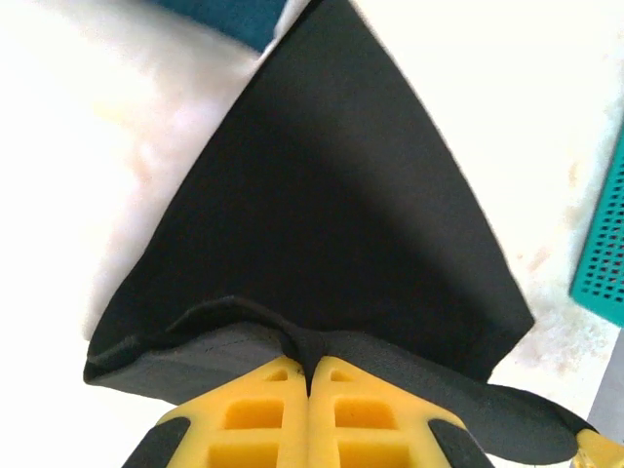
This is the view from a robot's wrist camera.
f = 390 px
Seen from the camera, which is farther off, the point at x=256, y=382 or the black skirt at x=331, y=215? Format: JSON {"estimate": "black skirt at x=331, y=215"}
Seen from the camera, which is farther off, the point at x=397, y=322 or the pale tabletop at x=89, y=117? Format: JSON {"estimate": "point at x=397, y=322"}
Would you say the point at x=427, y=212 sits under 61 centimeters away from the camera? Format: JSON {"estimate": true}
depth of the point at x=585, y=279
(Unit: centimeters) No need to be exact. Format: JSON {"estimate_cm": 50}
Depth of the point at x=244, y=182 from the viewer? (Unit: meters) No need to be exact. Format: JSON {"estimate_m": 0.25}
